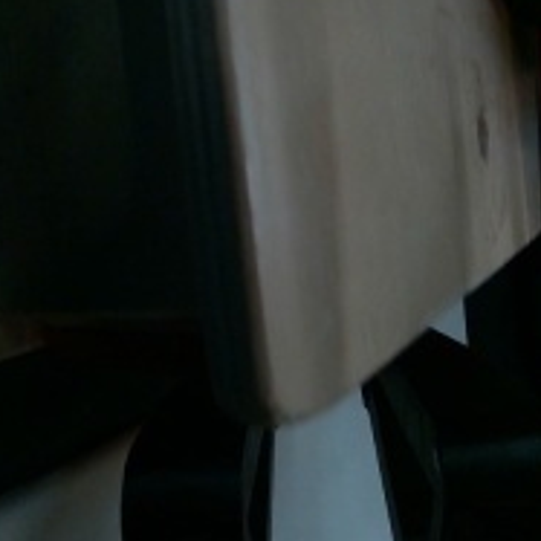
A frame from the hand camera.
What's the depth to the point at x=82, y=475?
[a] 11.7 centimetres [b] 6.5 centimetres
a
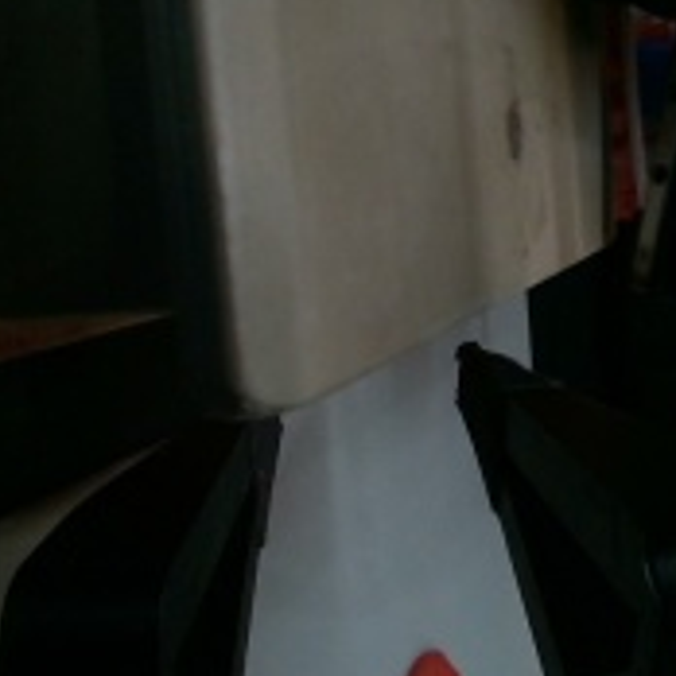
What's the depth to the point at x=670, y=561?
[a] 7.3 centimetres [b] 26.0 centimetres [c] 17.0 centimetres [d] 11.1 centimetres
a
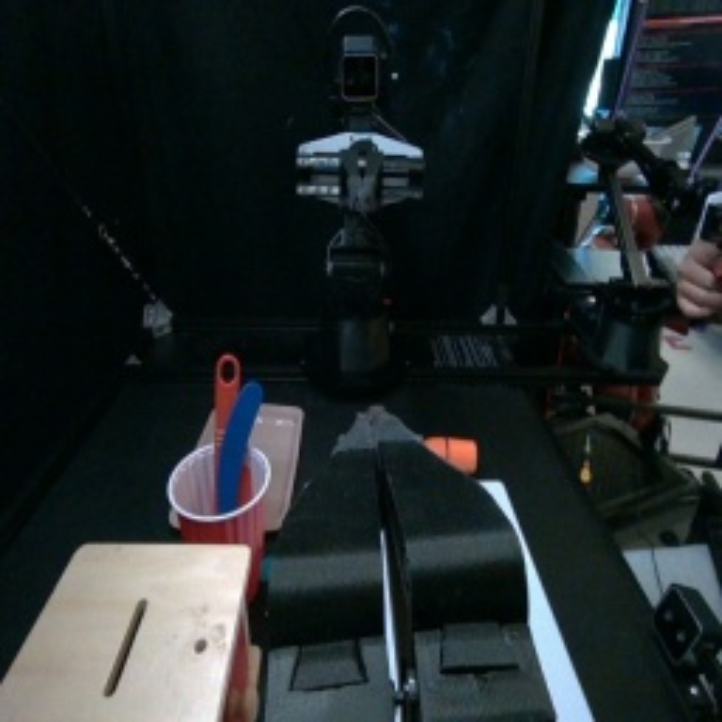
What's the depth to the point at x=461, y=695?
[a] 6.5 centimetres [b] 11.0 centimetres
a
